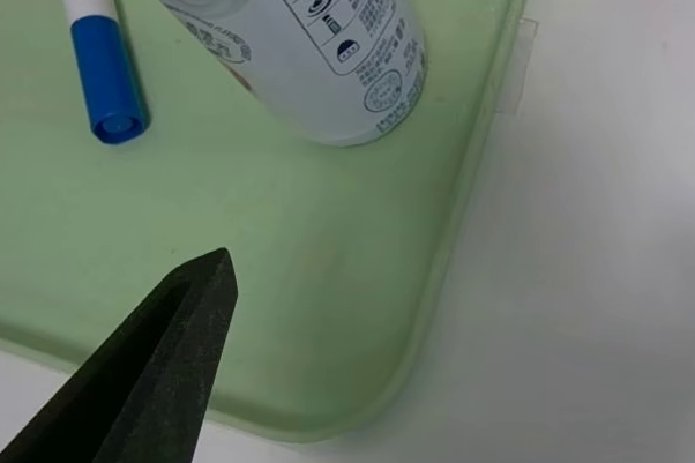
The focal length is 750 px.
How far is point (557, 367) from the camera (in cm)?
20.3
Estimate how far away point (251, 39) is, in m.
0.16
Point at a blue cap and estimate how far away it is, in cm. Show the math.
Pixel: (110, 90)
Edges: (86, 16), (125, 141)
Apparent size = √((125 - 86)² + (141 - 16)²) = 131 px
Actual size ≈ 4.1 cm
Distance = focal length · actual size / apparent size = 750 · 4.1 / 131 = 23.5 cm
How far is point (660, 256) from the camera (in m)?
0.20
